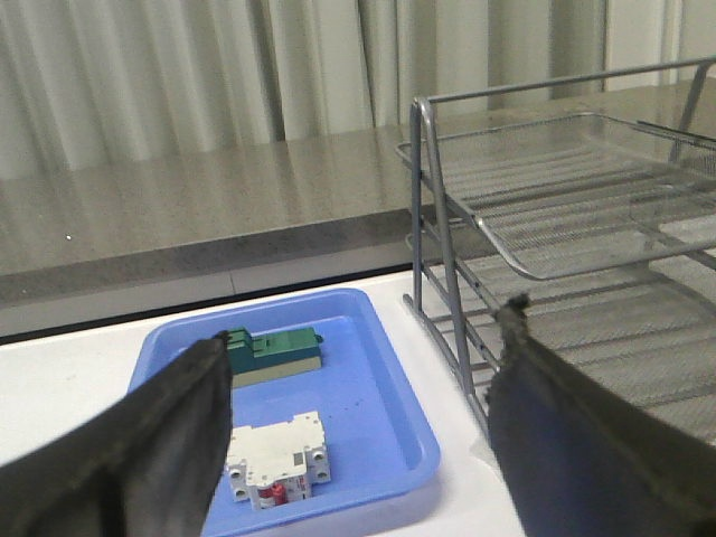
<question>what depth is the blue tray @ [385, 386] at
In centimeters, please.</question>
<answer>51.6cm, roughly.</answer>
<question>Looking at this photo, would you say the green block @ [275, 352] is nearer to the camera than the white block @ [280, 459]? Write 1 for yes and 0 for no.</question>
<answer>0</answer>
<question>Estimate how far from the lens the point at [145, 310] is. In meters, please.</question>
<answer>Its depth is about 0.739m.</answer>
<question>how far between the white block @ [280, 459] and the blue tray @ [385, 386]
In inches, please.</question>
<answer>roughly 5.3in</answer>
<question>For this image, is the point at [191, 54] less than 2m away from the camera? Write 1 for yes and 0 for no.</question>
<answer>1</answer>
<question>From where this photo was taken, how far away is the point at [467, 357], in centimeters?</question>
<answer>It's about 48.6cm away.</answer>
